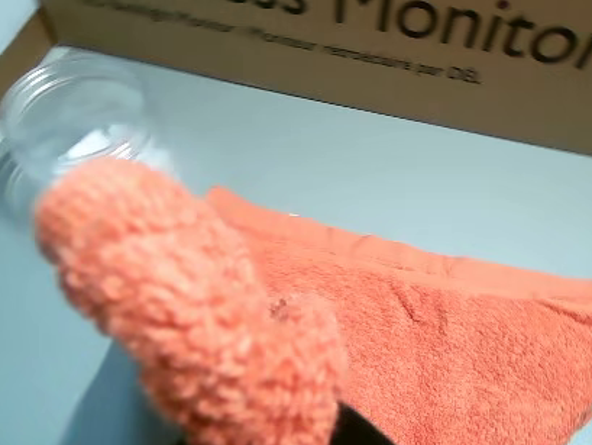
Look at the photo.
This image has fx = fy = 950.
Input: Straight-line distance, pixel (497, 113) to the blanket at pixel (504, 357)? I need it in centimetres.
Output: 7.1 cm
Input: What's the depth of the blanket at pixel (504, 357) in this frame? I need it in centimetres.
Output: 20.8 cm
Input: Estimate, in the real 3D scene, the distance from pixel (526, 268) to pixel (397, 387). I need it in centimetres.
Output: 4.8 cm
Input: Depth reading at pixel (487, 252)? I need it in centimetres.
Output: 23.1 cm
